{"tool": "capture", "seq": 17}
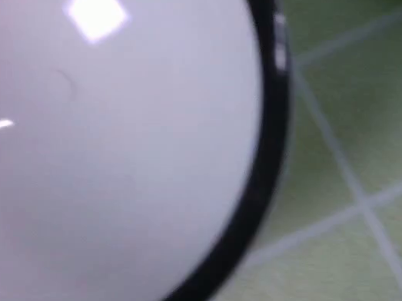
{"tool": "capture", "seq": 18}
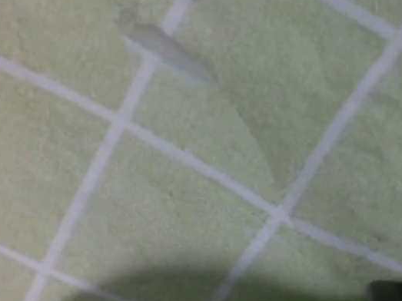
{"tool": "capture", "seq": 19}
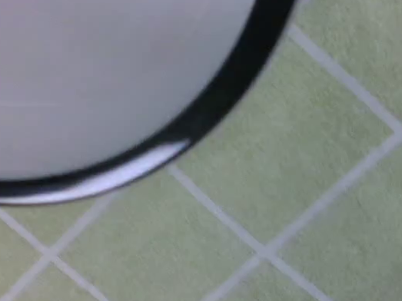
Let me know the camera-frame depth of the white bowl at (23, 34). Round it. 15 centimetres
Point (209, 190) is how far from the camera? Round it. 18 centimetres
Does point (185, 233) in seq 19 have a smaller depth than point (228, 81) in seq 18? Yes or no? No
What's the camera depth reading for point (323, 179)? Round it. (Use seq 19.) 17 centimetres
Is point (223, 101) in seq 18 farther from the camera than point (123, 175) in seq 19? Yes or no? Yes
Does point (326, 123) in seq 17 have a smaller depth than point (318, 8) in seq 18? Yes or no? No
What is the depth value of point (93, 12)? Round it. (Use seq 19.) 15 centimetres
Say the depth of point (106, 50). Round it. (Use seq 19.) 15 centimetres
